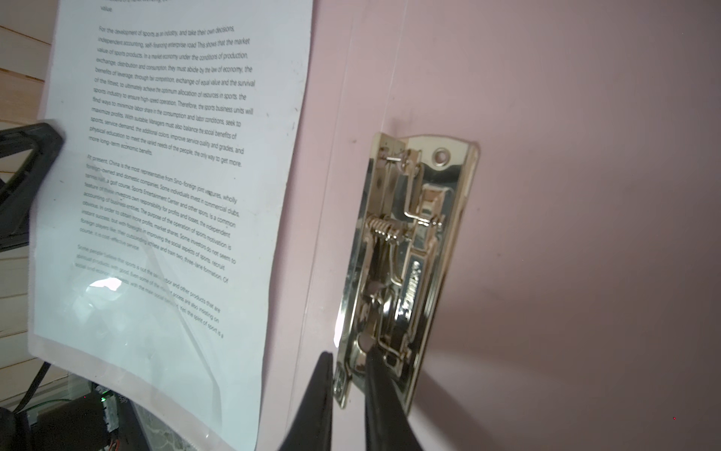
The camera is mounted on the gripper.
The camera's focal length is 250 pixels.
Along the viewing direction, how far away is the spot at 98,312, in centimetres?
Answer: 18 centimetres
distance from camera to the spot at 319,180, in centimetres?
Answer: 11 centimetres
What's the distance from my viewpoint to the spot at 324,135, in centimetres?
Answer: 11 centimetres
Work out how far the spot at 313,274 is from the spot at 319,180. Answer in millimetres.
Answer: 41 millimetres
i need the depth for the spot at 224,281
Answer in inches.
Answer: 6 inches
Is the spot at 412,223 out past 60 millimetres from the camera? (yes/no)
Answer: Yes
